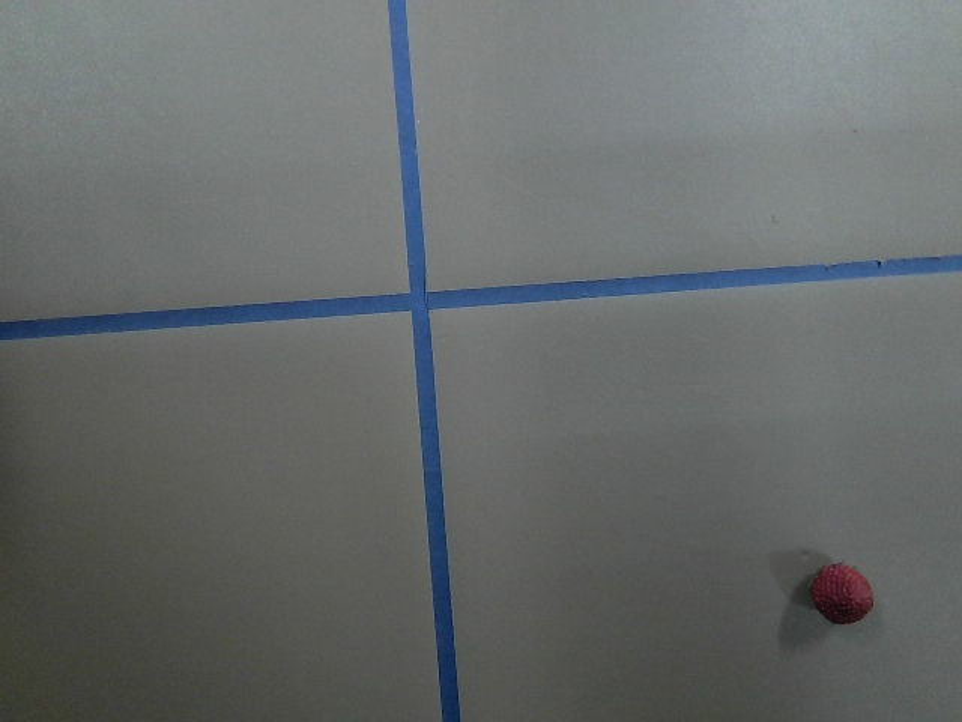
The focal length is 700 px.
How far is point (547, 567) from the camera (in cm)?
38.5
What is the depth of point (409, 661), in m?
0.380
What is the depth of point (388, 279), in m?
0.386
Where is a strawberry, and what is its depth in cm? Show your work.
Position in the image: (842, 594)
Edge pixels: (821, 614), (861, 574)
Apparent size = √((861 − 821)² + (614 − 574)²) = 57 px
Actual size ≈ 3.0 cm
Depth = focal length × actual size ÷ apparent size = 700 × 3.0 ÷ 57 = 36.8 cm
